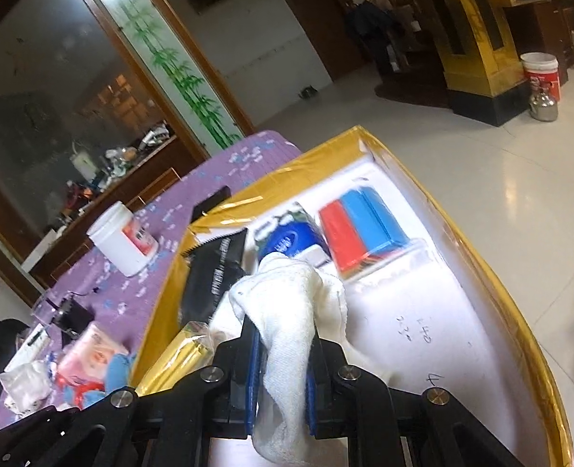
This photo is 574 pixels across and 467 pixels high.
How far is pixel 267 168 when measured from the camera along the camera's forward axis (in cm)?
47.9

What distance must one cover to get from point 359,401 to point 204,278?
19.3 centimetres

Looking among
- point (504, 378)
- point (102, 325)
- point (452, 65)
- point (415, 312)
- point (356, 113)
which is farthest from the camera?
point (356, 113)

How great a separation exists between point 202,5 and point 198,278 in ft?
15.585

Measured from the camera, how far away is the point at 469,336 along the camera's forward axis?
122mm

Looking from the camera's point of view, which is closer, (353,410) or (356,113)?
(353,410)

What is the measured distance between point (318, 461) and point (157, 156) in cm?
133.1

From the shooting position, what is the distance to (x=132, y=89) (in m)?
1.137

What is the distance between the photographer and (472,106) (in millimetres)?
1604

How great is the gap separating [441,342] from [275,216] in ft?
0.593

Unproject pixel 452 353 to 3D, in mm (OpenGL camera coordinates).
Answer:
(83, -58, -121)

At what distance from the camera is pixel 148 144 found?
120.9 cm

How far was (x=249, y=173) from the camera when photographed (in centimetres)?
50.6

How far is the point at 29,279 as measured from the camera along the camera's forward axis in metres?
1.291

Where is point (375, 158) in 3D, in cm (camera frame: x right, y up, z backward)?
(9.0, 7.5, -28.2)

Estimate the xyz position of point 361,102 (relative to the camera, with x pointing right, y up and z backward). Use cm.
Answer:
(82.9, 142.7, -294.3)

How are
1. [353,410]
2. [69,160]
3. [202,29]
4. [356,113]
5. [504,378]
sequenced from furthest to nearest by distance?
[202,29]
[356,113]
[69,160]
[504,378]
[353,410]

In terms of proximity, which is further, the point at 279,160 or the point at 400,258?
the point at 279,160

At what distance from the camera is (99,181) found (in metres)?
1.243

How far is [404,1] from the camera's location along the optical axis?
2.412 meters

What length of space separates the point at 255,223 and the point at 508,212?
124.1cm

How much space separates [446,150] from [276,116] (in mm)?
3104
